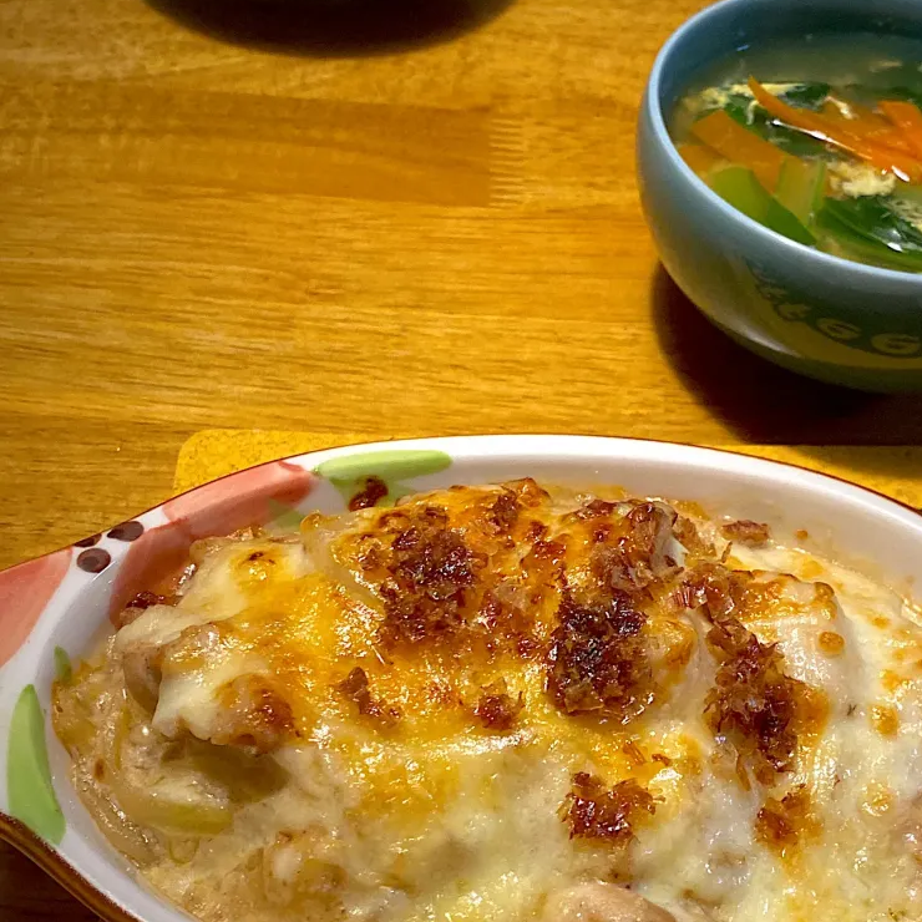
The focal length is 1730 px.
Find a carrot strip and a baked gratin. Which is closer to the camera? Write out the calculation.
Carrot strip: at (837, 135), depth: about 45.7 cm
Baked gratin: at (555, 749), depth: about 31.1 cm
Depths: 31.1 < 45.7
Answer: baked gratin
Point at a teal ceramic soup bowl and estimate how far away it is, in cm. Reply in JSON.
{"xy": [857, 295], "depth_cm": 39.8}
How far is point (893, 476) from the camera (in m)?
0.42
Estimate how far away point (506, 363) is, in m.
0.45
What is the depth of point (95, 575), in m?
0.33
